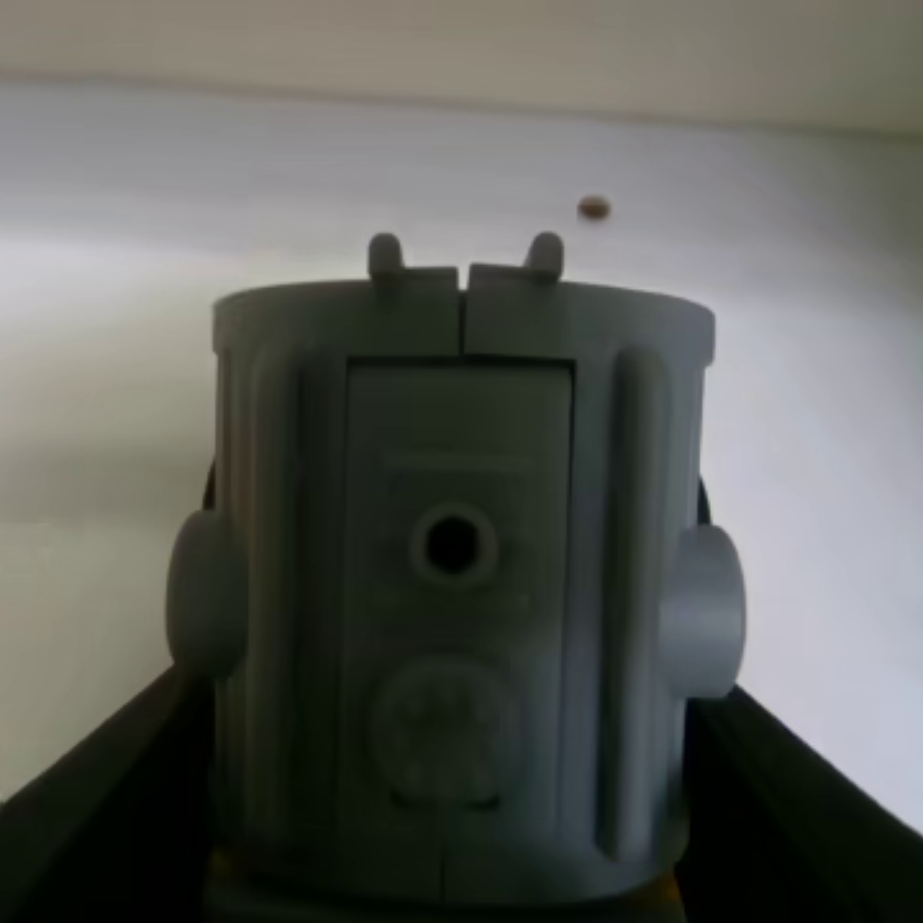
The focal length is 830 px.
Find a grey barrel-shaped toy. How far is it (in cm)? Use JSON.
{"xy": [455, 585], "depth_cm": 6.5}
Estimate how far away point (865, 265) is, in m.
0.191
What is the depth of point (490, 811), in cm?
6.5
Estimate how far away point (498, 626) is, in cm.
6.6
